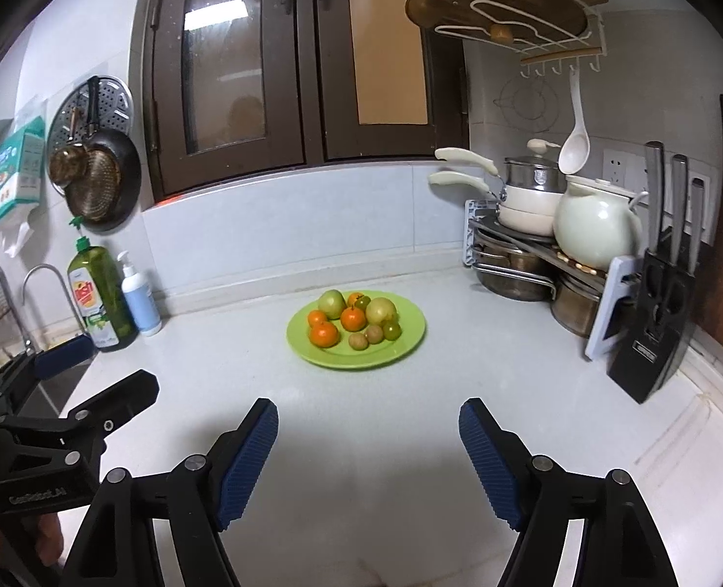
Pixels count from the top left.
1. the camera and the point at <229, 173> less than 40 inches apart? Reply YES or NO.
YES.
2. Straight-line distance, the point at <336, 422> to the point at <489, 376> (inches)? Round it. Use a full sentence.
The point at <489, 376> lies at a distance from the point at <336, 422> of about 8 inches.
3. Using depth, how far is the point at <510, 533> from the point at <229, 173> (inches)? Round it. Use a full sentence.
The 3D distance between the point at <510, 533> and the point at <229, 173> comes to 30 inches.
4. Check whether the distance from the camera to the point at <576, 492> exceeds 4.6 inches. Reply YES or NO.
NO.
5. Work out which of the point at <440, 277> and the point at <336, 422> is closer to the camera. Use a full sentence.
Checking the point at <440, 277> against the point at <336, 422>, the one with less depth is the point at <336, 422>.
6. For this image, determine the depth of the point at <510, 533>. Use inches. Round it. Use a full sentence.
The camera is separated from the point at <510, 533> by 7 inches.
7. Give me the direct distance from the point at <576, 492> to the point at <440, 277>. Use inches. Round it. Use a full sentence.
distance from the point at <576, 492> to the point at <440, 277> is roughly 25 inches
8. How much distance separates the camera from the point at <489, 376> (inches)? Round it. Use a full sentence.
Looking through the camera, the point at <489, 376> is about 14 inches away.
